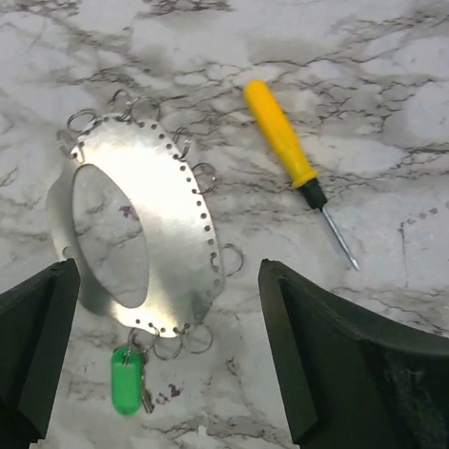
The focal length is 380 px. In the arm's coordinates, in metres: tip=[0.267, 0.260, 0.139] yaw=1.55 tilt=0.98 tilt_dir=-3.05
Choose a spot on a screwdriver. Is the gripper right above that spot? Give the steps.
Screwdriver: pixel (264, 106)
Going straight down, the gripper lands at: (201, 266)
Gap right in the image ≈ 0.048 m
Gap up in the image ≈ 0.109 m
Image right, in the arm's axes = (cos(yaw), sin(yaw)) = (cos(1.55), sin(1.55)) = (0.021, 1.000)
Image up, in the arm's axes = (-sin(yaw), cos(yaw)) = (-1.000, 0.021)
Move = gap right × image right + gap up × image up = 0.048 × (0.021, 1.000) + 0.109 × (-1.000, 0.021) = (-0.108, 0.050) m
Goal = tip + move = (0.267, 0.260) + (-0.108, 0.050) = (0.159, 0.310) m
Distance to move = √((-0.108)² + 0.050²) = 0.119 m
Lined up (within 0.02 m)? 0.119 ≥ 0.02, so no
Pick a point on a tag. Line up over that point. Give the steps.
Tag: pixel (126, 368)
Going straight down, the gripper lands at: (201, 266)
Gap right in the image ≈ -0.055 m
Gap up in the image ≈ -0.071 m
Image right, in the arm's axes = (cos(yaw), sin(yaw)) = (cos(1.55), sin(1.55)) = (0.021, 1.000)
Image up, in the arm's axes = (-sin(yaw), cos(yaw)) = (-1.000, 0.021)
Move = gap right × image right + gap up × image up = -0.055 × (0.021, 1.000) + (-0.071) × (-1.000, 0.021) = (0.070, -0.056) m
Goal = tip + move = (0.267, 0.260) + (0.070, -0.056) = (0.337, 0.204) m
Distance to move = √(0.070² + (-0.056)²) = 0.090 m
Lined up before the move (within 0.02 m)? 0.090 ≥ 0.02, so no
